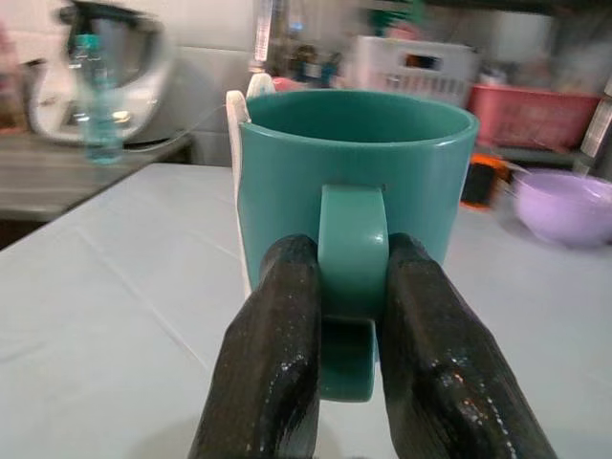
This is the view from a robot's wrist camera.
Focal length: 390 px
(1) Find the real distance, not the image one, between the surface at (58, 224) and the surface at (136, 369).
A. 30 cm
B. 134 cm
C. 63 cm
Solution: A
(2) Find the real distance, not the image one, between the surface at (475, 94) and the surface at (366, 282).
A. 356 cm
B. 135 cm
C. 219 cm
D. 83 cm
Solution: D
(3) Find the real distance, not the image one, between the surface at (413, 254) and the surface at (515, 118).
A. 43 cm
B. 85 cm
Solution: B
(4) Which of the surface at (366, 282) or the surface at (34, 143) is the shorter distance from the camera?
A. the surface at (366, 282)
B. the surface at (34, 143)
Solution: A
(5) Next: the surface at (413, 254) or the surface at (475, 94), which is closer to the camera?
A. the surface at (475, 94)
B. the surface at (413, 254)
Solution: B
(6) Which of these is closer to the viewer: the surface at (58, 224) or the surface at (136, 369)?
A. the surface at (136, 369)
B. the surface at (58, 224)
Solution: A
